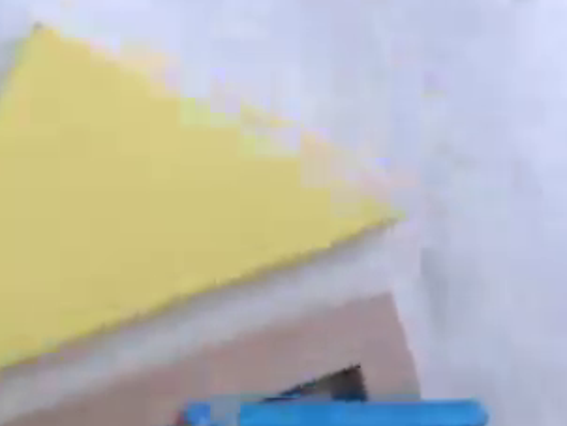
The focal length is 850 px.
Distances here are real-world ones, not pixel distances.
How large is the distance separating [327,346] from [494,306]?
1.39 inches

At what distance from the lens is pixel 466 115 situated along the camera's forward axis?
161 mm

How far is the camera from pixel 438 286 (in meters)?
0.155

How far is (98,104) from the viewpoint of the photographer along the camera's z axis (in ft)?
0.451

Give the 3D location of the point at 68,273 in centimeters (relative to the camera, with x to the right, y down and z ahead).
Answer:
(-3.4, 0.9, 13.3)

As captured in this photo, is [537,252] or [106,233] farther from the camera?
[537,252]

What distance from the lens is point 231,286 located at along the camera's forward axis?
14.7 centimetres

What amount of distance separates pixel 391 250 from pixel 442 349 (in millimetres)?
20

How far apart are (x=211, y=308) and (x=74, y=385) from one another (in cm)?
2.6

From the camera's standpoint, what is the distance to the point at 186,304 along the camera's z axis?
0.475ft

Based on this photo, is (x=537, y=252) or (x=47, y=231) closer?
(x=47, y=231)

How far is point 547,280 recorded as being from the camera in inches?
6.30

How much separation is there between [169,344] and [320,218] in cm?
3.3

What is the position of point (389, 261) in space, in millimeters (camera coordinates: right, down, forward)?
(19, 9, 154)

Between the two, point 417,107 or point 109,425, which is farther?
point 417,107

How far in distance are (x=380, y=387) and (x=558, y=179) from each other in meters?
0.054

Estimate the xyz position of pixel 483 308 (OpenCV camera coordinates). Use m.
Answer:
(0.037, 0.018, 0.156)

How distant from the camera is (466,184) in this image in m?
0.159

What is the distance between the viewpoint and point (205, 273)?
0.137 m

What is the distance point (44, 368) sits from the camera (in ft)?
0.453

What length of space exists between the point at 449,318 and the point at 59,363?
0.229 ft
